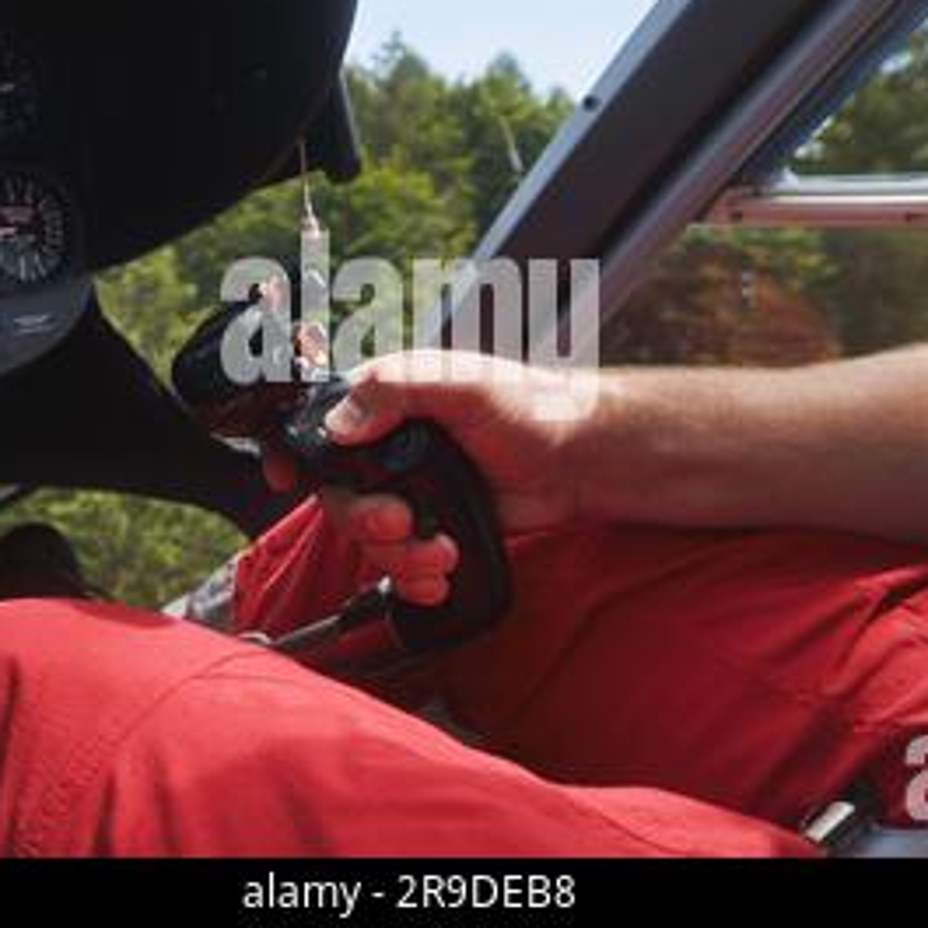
What's the distance from my viewpoint to the black control grip (centimetres)? Use a full sentence.
Answer:
The distance between the lens and the black control grip is 70.9 cm.
Looking at this photo, what's the depth of the surface at (926, 180) (centimetres)? Use a full sentence.
Answer:
The depth of the surface at (926, 180) is 106.6 cm.
Using depth, how far is the black control grip seen at (432, 509) from the surface at (642, 327) (centimetres)? Use a full sentence.
Answer:
Between the black control grip seen at (432, 509) and the surface at (642, 327), the distance is 60.1 cm.
Report the depth value at the surface at (558, 162). In centimetres, please. Use a full sentence.
Answer:
The range from the camera to the surface at (558, 162) is 120.8 cm.
